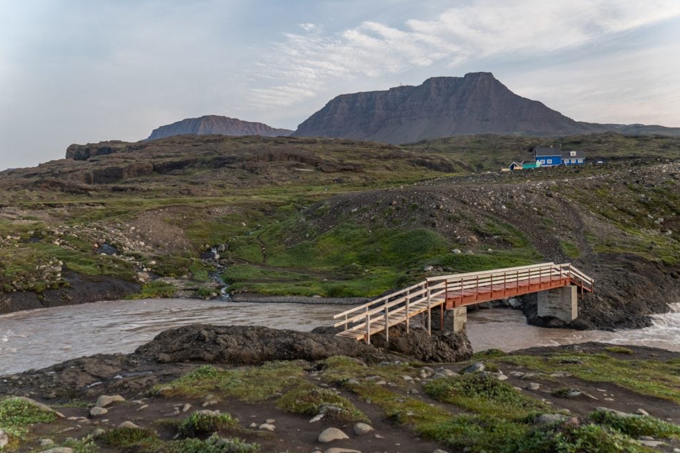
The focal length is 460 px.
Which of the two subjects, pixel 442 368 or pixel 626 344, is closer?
pixel 442 368

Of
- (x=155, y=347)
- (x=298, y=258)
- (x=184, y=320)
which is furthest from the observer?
(x=298, y=258)

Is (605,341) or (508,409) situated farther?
(605,341)

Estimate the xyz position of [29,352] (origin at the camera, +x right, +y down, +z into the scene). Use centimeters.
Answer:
(-1984, 808, 2978)

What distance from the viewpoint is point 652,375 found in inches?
823

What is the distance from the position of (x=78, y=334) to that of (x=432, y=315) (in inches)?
1036

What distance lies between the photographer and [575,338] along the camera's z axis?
34.9 meters

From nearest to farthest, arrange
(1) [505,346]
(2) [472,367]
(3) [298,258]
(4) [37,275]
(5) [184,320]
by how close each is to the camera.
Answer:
(2) [472,367] → (1) [505,346] → (5) [184,320] → (4) [37,275] → (3) [298,258]

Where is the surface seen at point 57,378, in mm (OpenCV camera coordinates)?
(-12080, 6519, 19900)

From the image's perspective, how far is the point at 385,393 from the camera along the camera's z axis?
50.4 ft

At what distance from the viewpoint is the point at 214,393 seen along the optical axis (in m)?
15.6

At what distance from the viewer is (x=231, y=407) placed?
14.1 metres

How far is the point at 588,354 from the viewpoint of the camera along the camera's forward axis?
2619 cm

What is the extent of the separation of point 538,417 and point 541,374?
865 cm

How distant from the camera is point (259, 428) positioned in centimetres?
1200

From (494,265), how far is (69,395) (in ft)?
138

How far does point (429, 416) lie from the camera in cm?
1295

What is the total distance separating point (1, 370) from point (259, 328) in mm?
14607

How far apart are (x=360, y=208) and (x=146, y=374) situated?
5302 centimetres

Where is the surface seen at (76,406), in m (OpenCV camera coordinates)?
(-8.79, 6.03, 15.53)

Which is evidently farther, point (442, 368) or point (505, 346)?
point (505, 346)

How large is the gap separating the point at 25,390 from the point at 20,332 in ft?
64.3

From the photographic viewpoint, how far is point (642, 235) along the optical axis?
62508mm
